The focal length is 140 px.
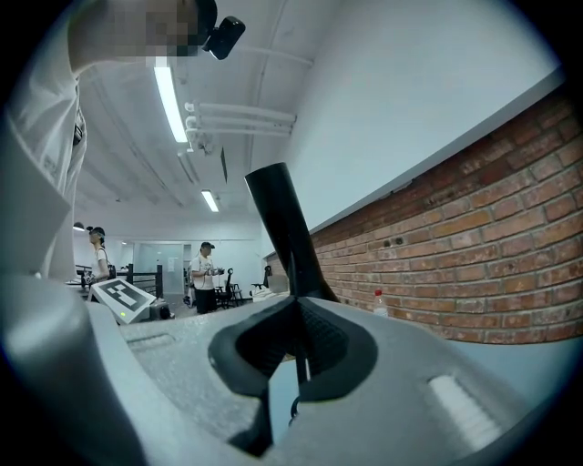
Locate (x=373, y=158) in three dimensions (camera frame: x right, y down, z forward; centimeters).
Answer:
(34.2, -30.4, 51.1)

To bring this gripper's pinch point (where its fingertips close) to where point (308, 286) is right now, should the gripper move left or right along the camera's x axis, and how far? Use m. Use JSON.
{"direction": "right", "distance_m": 0.022}

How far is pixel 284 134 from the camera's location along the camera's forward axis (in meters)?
1.52

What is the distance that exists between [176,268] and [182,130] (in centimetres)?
581.3

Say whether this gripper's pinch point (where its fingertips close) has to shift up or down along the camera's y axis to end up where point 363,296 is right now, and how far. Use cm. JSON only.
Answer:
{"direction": "down", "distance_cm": 35.4}

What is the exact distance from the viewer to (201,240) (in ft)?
12.93

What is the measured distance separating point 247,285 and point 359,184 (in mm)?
4396

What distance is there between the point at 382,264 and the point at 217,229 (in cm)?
463.2

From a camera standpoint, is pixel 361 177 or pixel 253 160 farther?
pixel 253 160

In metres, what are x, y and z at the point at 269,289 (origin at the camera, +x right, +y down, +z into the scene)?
(-0.410, 0.973, 2.064)

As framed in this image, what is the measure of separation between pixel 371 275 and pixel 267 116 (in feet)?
5.89

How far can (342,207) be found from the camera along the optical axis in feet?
2.39

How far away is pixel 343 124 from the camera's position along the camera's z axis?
659 millimetres

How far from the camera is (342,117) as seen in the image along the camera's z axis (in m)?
0.65

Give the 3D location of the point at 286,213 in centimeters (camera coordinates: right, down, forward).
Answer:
(-0.8, -1.5, 13.0)

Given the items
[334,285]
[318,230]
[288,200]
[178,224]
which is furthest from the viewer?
[178,224]

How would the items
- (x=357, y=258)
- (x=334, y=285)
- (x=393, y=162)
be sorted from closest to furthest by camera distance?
(x=393, y=162) → (x=357, y=258) → (x=334, y=285)

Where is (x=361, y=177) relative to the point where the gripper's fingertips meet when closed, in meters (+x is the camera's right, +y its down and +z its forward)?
(0.320, -0.299, 0.485)

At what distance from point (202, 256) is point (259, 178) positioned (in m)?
2.89

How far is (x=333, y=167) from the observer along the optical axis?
786mm

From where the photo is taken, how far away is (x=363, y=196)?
1.919 feet

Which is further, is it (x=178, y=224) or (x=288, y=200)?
(x=178, y=224)

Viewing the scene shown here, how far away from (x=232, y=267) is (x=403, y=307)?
4420 millimetres

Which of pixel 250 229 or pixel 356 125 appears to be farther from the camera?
pixel 250 229

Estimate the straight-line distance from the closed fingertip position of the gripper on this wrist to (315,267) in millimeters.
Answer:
52

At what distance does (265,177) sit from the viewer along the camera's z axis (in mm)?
125

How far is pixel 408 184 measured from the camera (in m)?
0.48
